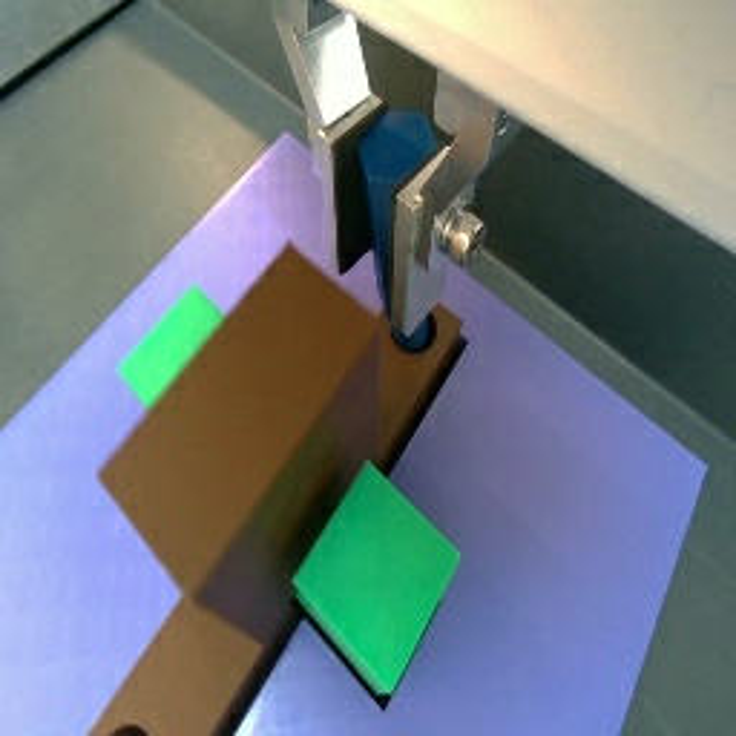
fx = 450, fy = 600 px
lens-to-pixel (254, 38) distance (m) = 0.323
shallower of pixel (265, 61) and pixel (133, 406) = pixel (133, 406)
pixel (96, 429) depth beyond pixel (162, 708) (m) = 0.045
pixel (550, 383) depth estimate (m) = 0.189
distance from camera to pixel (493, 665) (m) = 0.150
